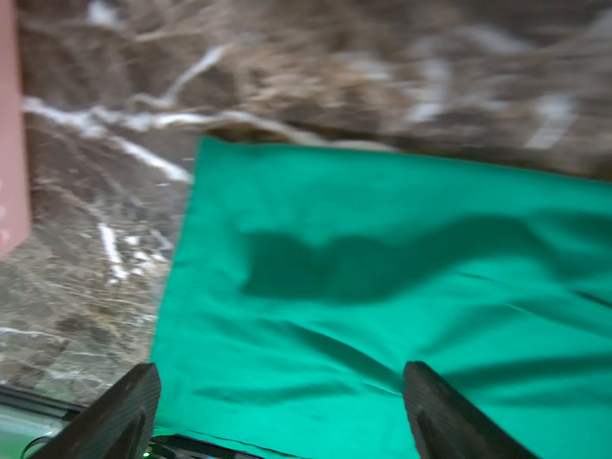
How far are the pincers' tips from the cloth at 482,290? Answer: About 113 mm.
